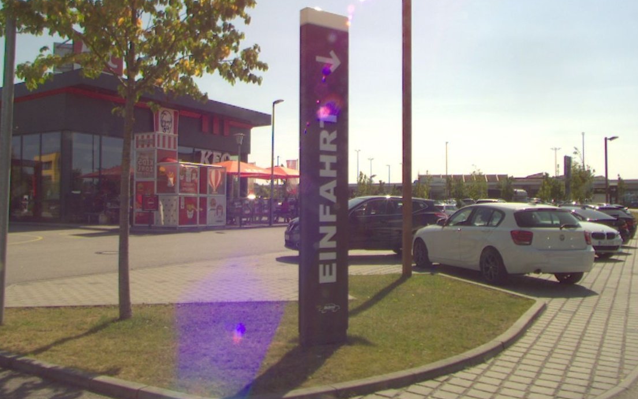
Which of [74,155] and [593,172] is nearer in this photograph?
[74,155]

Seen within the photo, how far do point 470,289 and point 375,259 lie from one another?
5319 millimetres

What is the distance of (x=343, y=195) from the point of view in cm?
544

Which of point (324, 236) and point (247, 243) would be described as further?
point (247, 243)

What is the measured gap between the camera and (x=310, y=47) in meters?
5.16

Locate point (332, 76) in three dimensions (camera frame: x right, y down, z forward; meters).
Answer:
(0.12, -1.12, 5.35)

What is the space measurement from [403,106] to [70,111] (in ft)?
63.5

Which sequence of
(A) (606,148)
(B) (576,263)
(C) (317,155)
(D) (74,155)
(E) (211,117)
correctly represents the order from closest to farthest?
(C) (317,155) < (B) (576,263) < (D) (74,155) < (E) (211,117) < (A) (606,148)

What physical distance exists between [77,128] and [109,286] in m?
18.2

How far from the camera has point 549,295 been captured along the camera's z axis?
9493 millimetres

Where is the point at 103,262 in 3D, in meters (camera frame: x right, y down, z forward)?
(-4.82, 1.35, 12.37)

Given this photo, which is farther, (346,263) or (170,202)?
(170,202)

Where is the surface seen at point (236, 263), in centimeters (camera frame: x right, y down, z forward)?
(-196, 145, 1333)

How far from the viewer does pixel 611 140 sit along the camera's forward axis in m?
40.8

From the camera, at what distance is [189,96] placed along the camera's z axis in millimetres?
6240

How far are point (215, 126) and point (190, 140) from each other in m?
2.31

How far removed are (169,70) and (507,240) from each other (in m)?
6.50

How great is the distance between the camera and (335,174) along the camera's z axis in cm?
538

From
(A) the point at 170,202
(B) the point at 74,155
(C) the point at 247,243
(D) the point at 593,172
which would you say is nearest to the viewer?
(C) the point at 247,243

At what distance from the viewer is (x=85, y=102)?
2561cm

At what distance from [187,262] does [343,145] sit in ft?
28.5

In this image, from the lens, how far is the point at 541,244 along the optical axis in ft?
32.6

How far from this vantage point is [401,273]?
1186 cm
